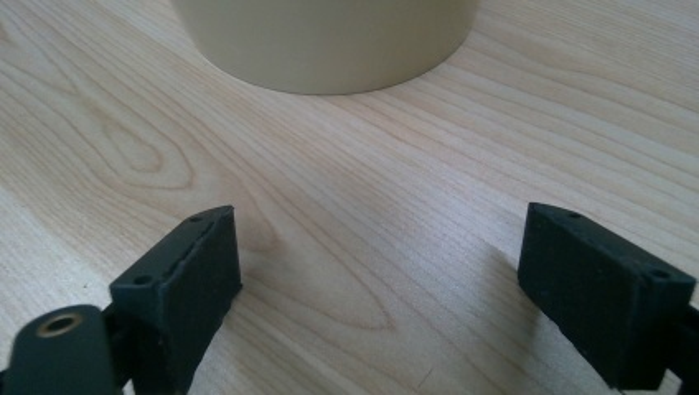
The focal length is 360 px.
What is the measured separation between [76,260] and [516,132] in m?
0.147

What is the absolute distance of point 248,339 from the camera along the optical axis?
9.3 centimetres

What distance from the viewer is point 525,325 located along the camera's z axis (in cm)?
9.5

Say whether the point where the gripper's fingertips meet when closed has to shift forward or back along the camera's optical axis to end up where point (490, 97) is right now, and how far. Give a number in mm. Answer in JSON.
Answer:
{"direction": "forward", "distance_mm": 23}

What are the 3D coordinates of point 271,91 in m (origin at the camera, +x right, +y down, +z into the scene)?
(-0.030, -0.040, 0.137)

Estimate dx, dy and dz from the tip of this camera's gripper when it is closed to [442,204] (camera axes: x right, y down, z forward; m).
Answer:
(0.021, -0.004, 0.000)

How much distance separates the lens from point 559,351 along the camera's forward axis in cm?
9.2

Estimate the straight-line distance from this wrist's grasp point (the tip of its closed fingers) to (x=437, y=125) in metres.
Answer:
0.043

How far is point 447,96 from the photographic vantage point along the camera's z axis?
135mm

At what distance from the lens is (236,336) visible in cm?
9.4

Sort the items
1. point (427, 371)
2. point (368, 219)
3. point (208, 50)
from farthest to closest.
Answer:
point (208, 50) > point (368, 219) > point (427, 371)

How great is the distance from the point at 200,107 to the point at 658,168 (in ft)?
0.529

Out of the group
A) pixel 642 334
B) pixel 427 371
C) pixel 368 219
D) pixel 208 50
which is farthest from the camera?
pixel 208 50

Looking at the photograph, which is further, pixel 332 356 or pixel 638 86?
pixel 638 86

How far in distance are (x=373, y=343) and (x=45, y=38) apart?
7.15 inches

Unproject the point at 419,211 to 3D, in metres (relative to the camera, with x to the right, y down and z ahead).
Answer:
(0.022, 0.004, 0.112)

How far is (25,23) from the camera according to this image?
0.156 meters

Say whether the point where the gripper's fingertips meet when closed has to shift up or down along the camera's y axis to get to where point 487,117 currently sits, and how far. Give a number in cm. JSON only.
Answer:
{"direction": "up", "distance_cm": 3.6}

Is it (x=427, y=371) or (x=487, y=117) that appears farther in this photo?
(x=487, y=117)

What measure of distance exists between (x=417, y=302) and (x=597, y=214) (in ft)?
0.211

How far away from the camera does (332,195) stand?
11.4 cm

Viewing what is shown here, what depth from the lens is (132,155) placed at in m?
0.122

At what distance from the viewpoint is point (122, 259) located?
0.341ft

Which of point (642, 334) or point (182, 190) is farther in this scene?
point (182, 190)

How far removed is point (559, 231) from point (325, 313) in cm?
6.0

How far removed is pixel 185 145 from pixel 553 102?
0.135m

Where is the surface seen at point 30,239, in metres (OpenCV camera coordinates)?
(-0.096, 0.013, 0.107)
